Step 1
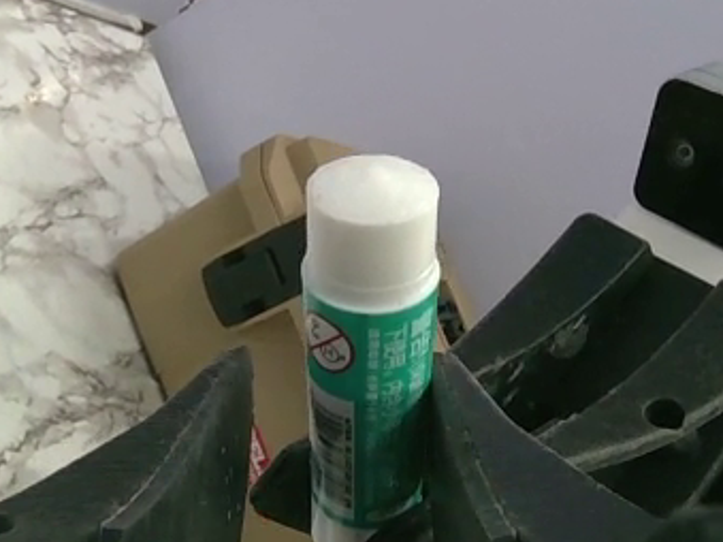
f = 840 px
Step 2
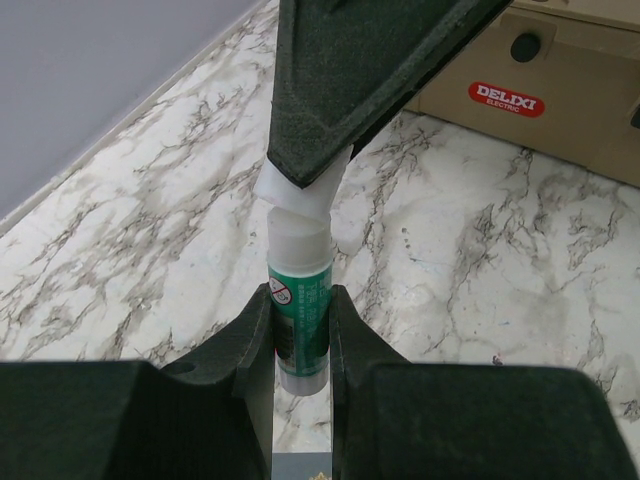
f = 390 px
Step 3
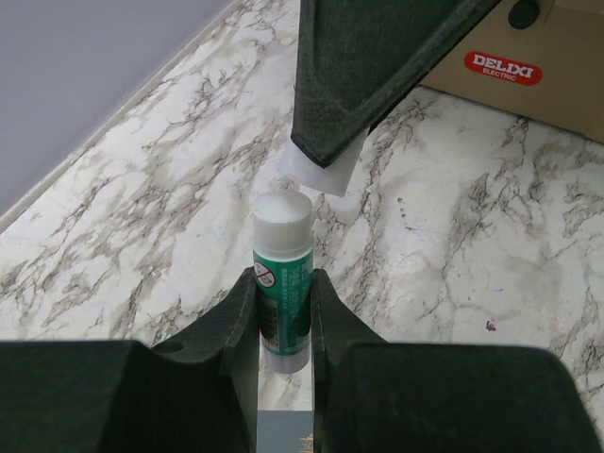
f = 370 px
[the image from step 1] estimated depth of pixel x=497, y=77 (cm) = 82.4
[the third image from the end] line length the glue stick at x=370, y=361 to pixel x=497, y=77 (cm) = 74.8
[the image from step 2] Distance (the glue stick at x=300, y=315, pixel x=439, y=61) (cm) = 7.7
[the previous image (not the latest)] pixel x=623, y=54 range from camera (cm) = 29.5
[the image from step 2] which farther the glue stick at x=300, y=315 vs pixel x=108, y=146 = pixel x=108, y=146
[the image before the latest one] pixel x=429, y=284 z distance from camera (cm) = 38.8
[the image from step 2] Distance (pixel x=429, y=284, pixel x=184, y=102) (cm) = 44.4
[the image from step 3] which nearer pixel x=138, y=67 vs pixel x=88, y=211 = pixel x=88, y=211
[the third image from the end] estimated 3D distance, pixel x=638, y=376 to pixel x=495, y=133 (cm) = 66.5
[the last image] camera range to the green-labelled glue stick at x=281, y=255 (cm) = 11.1
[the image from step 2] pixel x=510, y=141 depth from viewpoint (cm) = 45.4
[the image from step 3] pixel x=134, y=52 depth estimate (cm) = 57.1
